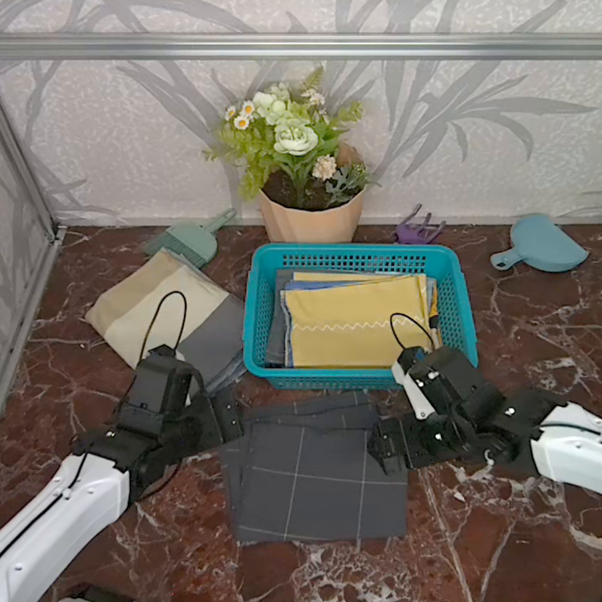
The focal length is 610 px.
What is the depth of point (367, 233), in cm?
122.1
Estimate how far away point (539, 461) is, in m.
0.582
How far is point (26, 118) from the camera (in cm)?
108.1
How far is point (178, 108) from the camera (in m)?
1.073
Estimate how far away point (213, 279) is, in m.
1.138
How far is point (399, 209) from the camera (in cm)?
125.3
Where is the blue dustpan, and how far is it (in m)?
(537, 241), 1.202 m
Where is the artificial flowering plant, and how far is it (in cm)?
(284, 141), 91.3 cm
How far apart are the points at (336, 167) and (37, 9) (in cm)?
52.9
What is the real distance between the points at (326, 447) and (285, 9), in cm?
67.4
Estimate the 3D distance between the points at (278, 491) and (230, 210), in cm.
60.2
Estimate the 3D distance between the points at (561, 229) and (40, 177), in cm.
103.6
